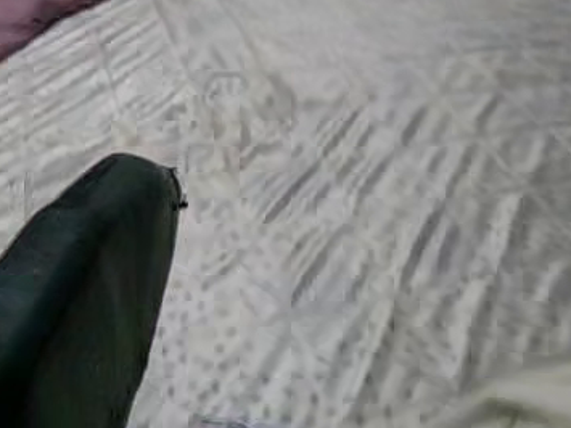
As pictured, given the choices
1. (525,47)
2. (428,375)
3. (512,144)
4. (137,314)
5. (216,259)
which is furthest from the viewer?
(525,47)

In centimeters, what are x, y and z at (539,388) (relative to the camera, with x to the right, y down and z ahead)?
(14.1, 9.7, 36.5)

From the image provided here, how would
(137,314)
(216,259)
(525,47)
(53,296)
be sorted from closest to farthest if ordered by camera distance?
(53,296), (137,314), (216,259), (525,47)

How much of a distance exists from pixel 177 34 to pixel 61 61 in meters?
0.157

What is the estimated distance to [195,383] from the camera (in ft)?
1.630

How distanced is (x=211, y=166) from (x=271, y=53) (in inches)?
10.07

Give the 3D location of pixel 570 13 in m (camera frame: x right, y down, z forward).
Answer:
(0.467, -0.327, 1.015)

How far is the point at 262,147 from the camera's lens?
71.5 centimetres

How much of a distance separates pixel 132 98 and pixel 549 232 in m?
0.488

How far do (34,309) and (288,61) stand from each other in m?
0.819

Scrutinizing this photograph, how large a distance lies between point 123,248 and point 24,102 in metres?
0.755

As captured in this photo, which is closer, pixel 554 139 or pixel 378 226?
pixel 378 226

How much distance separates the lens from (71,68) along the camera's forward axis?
2.722 feet

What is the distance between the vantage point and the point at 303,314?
54.6cm

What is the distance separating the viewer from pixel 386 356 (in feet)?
1.694

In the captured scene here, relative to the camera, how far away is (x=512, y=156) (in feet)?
2.341

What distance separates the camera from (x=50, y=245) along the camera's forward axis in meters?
0.071

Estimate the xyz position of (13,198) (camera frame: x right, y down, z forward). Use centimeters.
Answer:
(-25.5, -1.6, 64.5)

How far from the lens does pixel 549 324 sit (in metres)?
0.542

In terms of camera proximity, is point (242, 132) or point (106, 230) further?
point (242, 132)

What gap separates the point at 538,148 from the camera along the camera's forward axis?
2.391ft

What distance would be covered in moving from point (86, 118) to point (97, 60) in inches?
5.38

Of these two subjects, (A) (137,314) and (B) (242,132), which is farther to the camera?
(B) (242,132)
